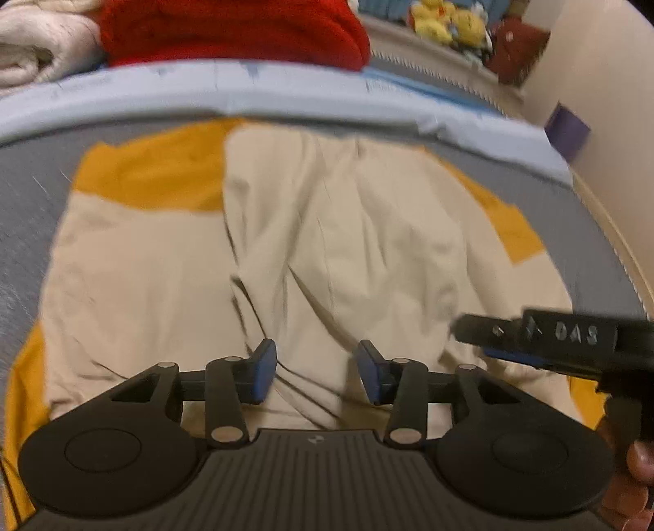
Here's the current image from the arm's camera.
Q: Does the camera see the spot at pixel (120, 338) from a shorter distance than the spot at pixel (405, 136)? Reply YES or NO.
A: YES.
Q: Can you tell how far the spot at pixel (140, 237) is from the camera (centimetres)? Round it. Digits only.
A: 22
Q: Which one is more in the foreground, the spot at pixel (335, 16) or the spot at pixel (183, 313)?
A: spot at pixel (183, 313)
